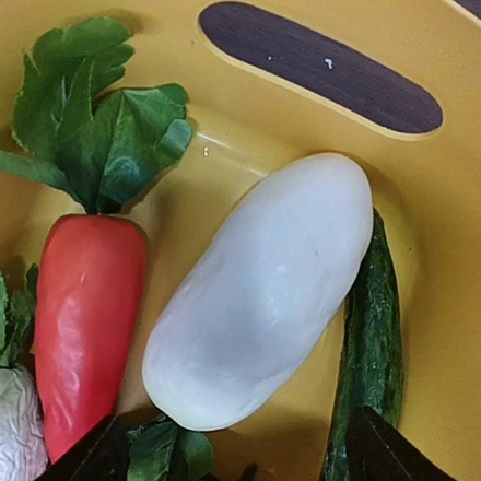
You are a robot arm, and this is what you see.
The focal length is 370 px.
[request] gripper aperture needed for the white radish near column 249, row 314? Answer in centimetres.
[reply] 5.1 cm
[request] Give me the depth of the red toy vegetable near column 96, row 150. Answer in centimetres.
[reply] 14.0 cm
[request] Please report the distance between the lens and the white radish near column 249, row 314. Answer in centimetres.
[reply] 12.1 cm
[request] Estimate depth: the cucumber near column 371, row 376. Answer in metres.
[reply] 0.136 m
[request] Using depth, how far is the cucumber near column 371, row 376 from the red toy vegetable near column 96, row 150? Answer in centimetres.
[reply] 14.4 cm
